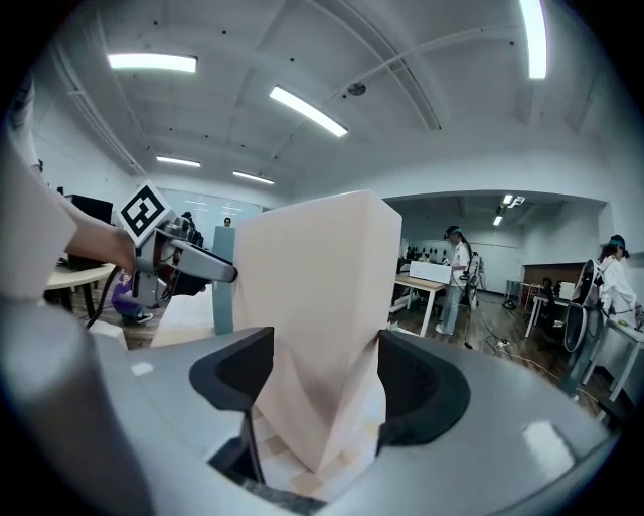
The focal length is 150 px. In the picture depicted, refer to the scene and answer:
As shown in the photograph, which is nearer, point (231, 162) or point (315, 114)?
point (315, 114)

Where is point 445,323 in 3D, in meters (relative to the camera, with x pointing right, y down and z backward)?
(1.876, 1.027, -1.891)

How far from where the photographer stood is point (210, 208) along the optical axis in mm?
4319

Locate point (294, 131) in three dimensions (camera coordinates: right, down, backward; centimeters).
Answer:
(-70.9, -296.7, -298.5)

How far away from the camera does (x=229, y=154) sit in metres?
3.776

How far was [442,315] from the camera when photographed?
7.134 feet

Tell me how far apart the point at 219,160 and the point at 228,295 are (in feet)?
19.301

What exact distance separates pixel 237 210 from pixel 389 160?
4.935 meters

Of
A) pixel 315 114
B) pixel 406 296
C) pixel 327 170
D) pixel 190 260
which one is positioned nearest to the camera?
pixel 190 260

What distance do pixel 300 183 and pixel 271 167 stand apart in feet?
3.922

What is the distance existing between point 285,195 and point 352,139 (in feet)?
11.646

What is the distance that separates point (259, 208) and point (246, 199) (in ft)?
1.917

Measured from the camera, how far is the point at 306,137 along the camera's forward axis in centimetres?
318.8

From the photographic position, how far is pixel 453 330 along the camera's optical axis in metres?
1.767

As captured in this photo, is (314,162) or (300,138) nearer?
(300,138)

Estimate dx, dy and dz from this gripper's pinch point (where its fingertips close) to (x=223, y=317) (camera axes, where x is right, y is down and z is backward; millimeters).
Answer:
(-283, 124, -271)

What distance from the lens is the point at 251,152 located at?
12.565 ft

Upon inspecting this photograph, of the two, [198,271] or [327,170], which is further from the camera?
[327,170]

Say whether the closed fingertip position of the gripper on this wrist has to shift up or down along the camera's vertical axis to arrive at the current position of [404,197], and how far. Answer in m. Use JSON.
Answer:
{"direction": "up", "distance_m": 1.121}

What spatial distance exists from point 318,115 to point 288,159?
121.82 inches

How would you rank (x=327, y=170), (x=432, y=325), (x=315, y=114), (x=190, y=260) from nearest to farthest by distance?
(x=190, y=260)
(x=315, y=114)
(x=432, y=325)
(x=327, y=170)

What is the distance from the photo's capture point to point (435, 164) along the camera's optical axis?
194.1 centimetres

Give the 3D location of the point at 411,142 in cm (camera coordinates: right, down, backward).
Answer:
(161.0, -211.9, -221.4)

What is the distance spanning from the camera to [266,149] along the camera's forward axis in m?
3.756

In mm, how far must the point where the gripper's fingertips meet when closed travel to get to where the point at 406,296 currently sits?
3703

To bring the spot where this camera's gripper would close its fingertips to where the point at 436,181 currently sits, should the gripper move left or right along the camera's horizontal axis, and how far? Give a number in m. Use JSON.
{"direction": "right", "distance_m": 1.783}

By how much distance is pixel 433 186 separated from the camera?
1.999m
